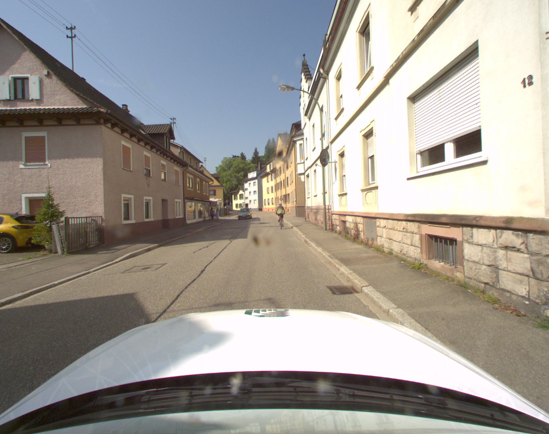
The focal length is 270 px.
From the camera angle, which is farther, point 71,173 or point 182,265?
point 71,173

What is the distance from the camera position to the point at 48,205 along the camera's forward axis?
9.61 meters

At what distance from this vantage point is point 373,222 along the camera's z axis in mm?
8471

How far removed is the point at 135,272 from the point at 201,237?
8.34m

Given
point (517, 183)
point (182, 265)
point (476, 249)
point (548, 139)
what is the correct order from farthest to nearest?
1. point (182, 265)
2. point (476, 249)
3. point (517, 183)
4. point (548, 139)

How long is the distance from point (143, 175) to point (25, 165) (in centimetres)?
529

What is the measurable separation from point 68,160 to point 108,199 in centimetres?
227

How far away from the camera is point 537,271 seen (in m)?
3.29

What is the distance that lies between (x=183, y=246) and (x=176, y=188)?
11.5 metres

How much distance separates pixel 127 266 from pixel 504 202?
28.9 ft

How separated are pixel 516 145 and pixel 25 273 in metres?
10.5

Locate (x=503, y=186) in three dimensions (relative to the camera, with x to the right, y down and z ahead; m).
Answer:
(3.05, -0.41, 3.73)

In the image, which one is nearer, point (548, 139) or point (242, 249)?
point (548, 139)

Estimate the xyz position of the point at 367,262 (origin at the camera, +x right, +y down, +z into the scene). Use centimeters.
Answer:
(219, 106, 655)

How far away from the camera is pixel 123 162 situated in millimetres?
13316

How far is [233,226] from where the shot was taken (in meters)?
22.1

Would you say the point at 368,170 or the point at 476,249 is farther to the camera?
the point at 368,170

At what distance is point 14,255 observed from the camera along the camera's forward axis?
9.15m

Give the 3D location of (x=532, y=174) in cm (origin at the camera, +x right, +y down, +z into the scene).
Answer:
(305, -51, 333)

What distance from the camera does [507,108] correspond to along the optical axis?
3598 mm

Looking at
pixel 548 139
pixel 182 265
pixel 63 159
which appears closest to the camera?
pixel 548 139

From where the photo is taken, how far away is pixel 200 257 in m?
8.48

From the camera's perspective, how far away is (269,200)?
6652 cm
